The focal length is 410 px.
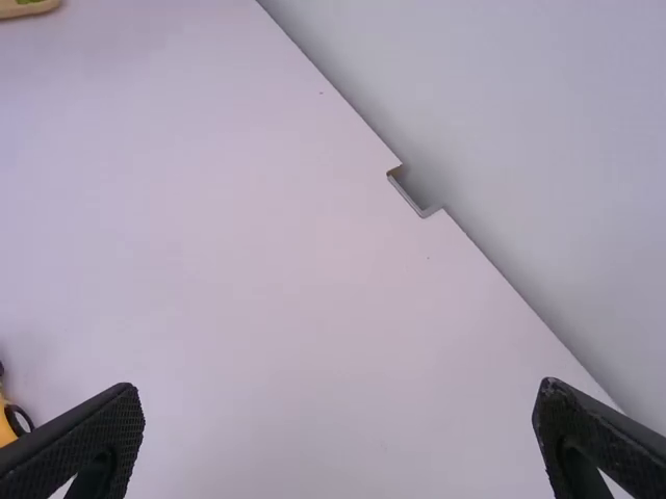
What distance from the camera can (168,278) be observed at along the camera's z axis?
32.3 centimetres

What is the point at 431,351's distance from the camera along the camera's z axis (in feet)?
1.158

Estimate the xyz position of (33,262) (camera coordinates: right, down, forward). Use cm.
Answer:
(-22.5, 0.6, 30.2)

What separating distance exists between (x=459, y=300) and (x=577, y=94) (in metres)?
0.195

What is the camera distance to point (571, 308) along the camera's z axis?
395 millimetres

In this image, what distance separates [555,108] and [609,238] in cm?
11.7

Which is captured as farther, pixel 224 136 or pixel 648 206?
pixel 224 136

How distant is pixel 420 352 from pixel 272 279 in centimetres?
14.2

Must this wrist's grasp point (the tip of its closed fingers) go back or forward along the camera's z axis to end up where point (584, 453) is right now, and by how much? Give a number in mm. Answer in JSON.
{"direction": "back", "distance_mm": 18}

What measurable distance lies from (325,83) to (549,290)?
335mm

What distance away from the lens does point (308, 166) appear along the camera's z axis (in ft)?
1.351

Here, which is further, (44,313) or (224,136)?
(224,136)

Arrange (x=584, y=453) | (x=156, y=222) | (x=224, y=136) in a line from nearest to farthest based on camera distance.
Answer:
(x=584, y=453) → (x=156, y=222) → (x=224, y=136)

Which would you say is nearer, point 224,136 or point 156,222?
point 156,222

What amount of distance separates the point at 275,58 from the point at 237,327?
1.065ft

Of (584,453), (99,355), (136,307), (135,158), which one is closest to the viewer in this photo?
(584,453)

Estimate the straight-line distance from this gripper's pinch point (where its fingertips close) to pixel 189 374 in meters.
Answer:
0.232

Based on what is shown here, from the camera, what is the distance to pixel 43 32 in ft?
1.318

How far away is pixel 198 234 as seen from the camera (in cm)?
34.7

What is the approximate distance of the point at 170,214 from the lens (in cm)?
34.9

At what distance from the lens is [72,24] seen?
417 mm

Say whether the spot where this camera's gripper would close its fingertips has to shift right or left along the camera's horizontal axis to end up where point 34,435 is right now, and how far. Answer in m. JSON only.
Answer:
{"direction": "left", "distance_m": 0.051}

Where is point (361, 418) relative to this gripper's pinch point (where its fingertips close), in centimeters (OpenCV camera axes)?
(2.0, 9.1, 21.7)

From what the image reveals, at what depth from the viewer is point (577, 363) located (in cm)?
39.0

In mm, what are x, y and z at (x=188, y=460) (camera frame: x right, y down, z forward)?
(-97, 137, 270)

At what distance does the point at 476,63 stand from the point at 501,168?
9.7 cm

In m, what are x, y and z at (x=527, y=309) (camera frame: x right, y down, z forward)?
(0.191, 0.054, 0.403)
